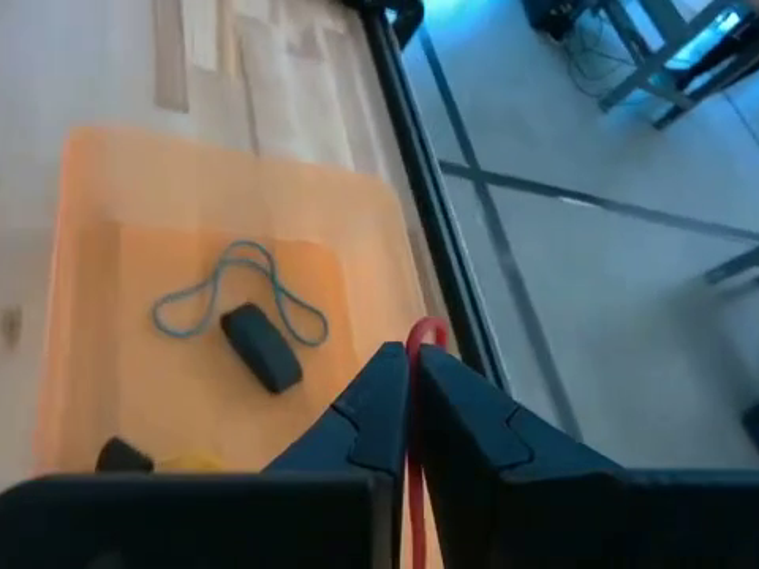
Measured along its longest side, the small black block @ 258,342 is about 5 centimetres.
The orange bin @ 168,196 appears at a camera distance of 30 centimetres.
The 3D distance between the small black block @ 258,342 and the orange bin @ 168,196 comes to 10 centimetres.
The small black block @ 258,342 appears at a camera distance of 28 centimetres.
